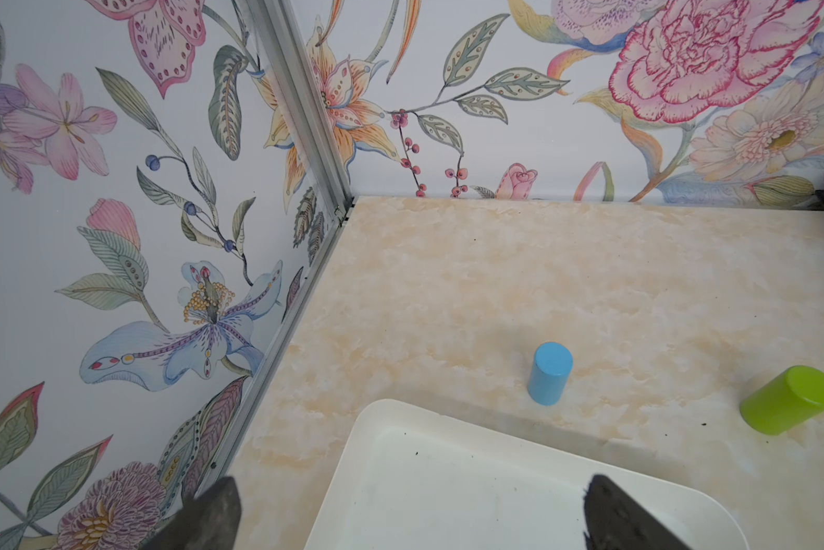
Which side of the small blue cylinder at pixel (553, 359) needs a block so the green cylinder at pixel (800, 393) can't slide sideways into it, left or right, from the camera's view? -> Right
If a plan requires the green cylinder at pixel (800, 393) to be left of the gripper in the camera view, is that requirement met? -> No
